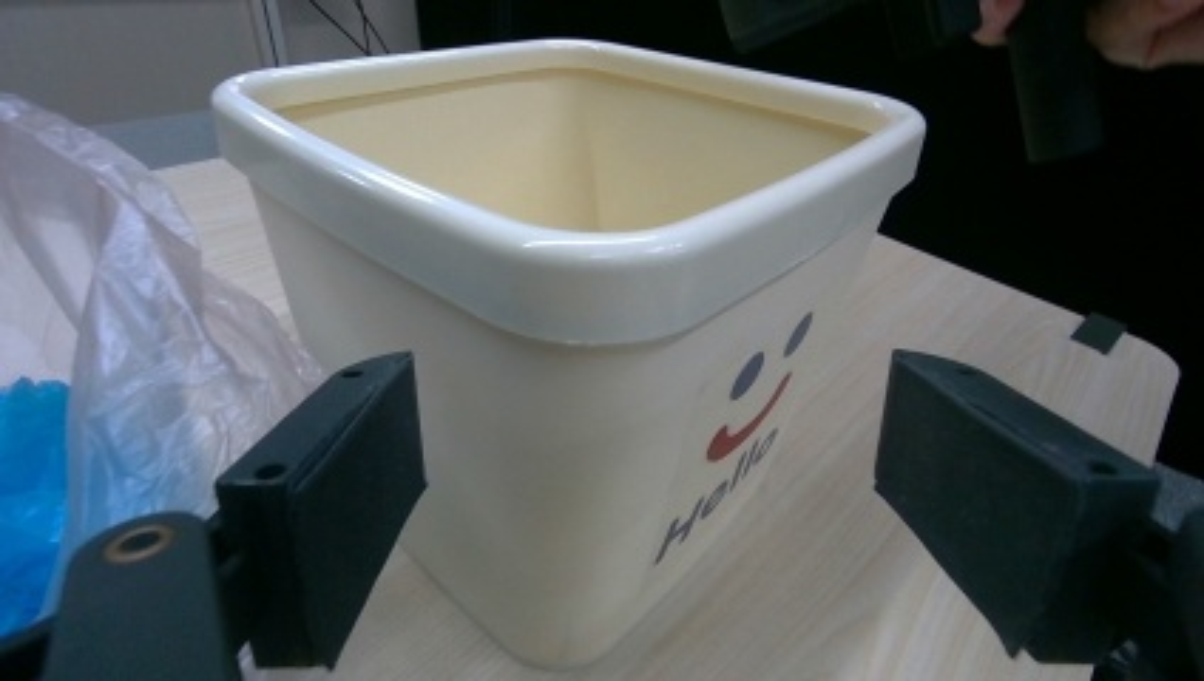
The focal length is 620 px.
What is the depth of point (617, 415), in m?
0.12
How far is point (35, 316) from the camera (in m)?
0.16
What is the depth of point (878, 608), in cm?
22.5
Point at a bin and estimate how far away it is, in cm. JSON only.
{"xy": [569, 214], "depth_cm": 28.7}
